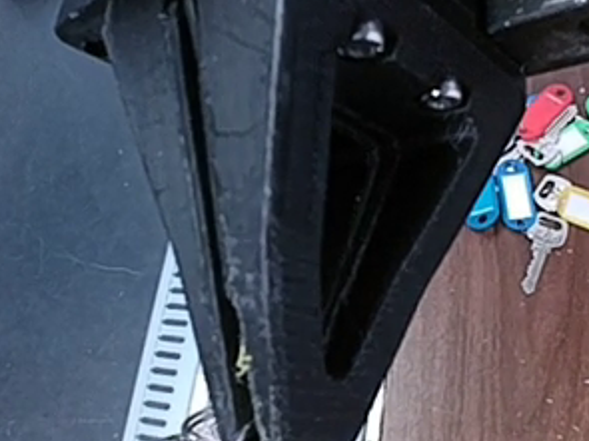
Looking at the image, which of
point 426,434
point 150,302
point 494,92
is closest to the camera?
point 494,92

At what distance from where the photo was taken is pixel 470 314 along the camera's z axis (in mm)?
386

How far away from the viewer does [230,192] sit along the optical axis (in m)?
0.09

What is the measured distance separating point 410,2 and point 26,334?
42.4cm

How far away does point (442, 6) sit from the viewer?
0.326 feet

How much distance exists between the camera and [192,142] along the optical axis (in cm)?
9.6

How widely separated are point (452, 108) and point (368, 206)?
0.02m

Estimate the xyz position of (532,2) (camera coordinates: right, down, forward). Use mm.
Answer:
(40, -36, 104)

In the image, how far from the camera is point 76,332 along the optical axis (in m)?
0.44

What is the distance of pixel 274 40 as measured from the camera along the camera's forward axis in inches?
3.25

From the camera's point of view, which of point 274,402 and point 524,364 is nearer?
point 274,402

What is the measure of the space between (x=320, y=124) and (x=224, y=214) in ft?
0.06

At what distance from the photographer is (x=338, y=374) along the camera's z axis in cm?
10.0

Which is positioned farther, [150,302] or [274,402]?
[150,302]

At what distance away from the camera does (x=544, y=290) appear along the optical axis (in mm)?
382

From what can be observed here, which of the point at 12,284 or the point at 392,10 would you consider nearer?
the point at 392,10

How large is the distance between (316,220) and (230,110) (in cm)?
1.9

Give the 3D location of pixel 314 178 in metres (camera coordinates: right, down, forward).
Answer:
(0.003, -0.006, 0.090)

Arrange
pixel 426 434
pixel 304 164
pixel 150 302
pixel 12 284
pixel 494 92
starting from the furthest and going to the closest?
pixel 12 284
pixel 150 302
pixel 426 434
pixel 494 92
pixel 304 164

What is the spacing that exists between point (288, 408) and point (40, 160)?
18.89 inches

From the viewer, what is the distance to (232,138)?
0.09 m

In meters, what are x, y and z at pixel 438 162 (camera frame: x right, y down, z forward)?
(0.025, -0.010, 0.115)

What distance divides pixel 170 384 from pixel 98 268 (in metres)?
0.10
